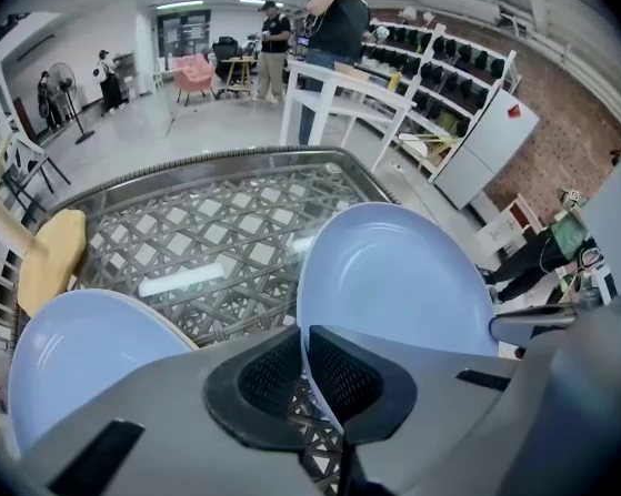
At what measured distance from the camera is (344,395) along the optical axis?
73mm

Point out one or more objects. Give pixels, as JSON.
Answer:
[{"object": "rounded black collar", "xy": [232, 400]}]

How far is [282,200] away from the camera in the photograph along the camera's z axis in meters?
0.220

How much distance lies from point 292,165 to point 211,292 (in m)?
0.225

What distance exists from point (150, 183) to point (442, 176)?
271.1 centimetres

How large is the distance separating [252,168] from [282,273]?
0.175 meters

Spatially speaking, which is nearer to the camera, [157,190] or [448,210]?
[157,190]

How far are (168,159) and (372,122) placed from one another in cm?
300.2

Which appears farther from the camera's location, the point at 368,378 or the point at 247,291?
the point at 247,291

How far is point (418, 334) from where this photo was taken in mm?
154

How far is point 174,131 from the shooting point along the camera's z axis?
1371mm

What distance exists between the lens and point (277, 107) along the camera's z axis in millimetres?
2237

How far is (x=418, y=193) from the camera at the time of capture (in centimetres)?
167.9

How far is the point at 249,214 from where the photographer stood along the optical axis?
0.195 meters

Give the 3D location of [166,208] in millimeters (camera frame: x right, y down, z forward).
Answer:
(-183, -50, 170)

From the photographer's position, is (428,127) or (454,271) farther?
(428,127)

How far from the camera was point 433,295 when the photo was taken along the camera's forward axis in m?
0.170

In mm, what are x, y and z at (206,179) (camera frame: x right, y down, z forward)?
(-147, -98, 204)
